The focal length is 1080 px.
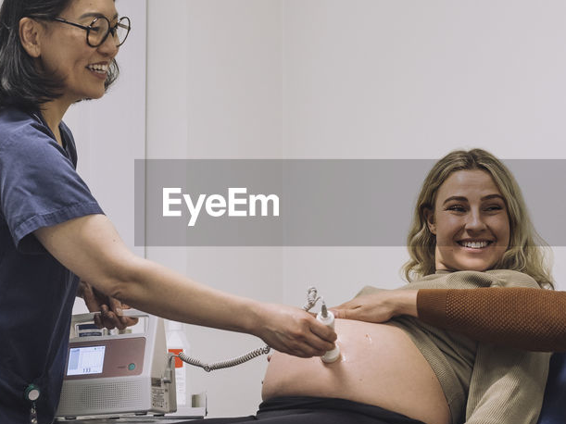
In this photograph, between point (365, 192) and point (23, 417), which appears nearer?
point (23, 417)

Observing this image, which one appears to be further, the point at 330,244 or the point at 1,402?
the point at 330,244

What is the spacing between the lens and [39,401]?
192 centimetres

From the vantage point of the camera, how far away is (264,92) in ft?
11.9

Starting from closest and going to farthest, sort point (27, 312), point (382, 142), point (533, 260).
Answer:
point (27, 312)
point (533, 260)
point (382, 142)

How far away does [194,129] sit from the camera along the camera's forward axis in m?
3.43

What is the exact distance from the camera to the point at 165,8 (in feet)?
11.6

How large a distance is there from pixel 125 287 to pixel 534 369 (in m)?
0.79

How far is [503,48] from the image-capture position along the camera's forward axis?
2850mm

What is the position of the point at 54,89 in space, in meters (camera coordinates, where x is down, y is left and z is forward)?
(-0.22, 0.41, 1.94)

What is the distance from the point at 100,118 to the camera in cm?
348

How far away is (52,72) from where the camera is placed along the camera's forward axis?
1938 mm

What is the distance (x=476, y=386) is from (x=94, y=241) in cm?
79

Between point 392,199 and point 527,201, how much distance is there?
1.76ft

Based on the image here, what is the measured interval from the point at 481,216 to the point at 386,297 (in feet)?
1.12

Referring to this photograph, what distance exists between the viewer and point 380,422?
6.31 ft

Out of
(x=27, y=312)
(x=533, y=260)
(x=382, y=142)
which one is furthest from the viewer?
(x=382, y=142)

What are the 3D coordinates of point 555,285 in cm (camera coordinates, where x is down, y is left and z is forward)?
(18, -65, 257)

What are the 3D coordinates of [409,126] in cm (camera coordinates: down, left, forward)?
(-25, -37, 313)

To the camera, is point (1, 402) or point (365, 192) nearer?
point (1, 402)

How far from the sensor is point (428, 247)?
248 cm

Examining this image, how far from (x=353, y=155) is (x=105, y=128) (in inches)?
31.8

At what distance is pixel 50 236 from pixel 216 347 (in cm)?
176
